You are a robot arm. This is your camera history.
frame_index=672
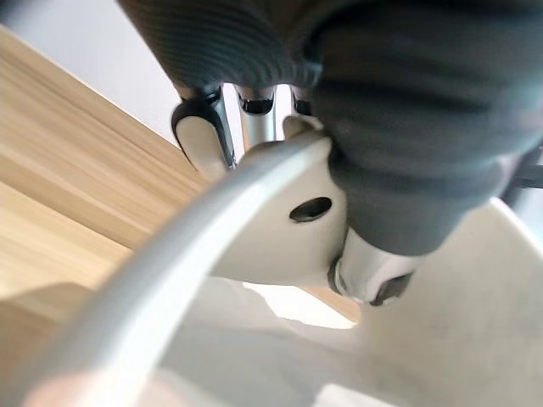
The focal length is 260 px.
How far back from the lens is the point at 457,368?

13.7 centimeters

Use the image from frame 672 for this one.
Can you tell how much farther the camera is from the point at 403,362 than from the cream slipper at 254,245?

6.8 centimeters

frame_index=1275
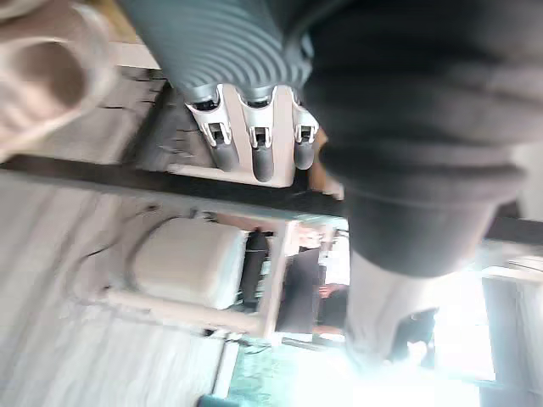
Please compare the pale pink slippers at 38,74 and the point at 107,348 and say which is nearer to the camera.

the pale pink slippers at 38,74

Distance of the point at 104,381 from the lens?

100.8 centimeters

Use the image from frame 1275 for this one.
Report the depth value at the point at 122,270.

103.4 centimeters

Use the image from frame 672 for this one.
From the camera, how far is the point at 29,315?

9.4 centimeters

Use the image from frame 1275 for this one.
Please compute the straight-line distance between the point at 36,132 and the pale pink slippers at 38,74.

5.4 centimeters

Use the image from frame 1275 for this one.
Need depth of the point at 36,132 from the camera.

24.2 centimeters

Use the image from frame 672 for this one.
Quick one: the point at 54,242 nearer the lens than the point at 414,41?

no

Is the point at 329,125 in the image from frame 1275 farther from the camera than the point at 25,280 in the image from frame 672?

no

